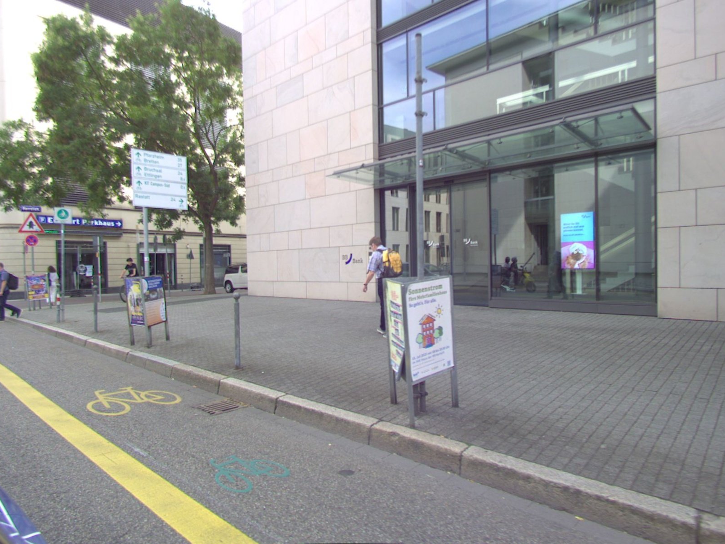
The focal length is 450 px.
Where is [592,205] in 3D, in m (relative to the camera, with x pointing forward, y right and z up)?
(25.71, 12.96, 3.67)

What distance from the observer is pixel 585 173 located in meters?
25.8

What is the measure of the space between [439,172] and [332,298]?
536 centimetres

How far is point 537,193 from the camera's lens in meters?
29.9

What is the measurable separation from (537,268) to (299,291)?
746 inches

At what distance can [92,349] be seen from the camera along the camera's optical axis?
29.7ft

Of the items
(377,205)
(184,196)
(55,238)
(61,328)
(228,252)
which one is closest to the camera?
(184,196)

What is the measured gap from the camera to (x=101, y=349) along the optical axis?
8732 millimetres

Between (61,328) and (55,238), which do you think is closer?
(61,328)

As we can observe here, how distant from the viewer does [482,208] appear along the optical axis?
3121cm

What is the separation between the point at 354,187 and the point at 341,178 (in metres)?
0.72

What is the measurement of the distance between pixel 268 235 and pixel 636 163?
64.4ft

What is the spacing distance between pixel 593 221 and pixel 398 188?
1744 centimetres

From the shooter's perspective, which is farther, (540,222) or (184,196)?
(540,222)

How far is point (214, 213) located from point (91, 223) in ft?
24.5

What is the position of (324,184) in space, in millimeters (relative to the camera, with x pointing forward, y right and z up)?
(14922, -1274, 2822)

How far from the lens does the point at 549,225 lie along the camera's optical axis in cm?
2909

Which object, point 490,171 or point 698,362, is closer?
point 698,362

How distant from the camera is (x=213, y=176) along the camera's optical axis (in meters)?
22.1

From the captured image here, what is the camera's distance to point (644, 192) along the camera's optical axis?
23923mm

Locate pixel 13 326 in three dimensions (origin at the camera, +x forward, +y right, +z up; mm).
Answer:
(12983, -10175, -1545)

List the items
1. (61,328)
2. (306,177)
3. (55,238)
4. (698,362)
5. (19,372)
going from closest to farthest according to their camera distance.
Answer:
(698,362)
(19,372)
(61,328)
(306,177)
(55,238)

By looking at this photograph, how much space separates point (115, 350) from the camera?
327 inches
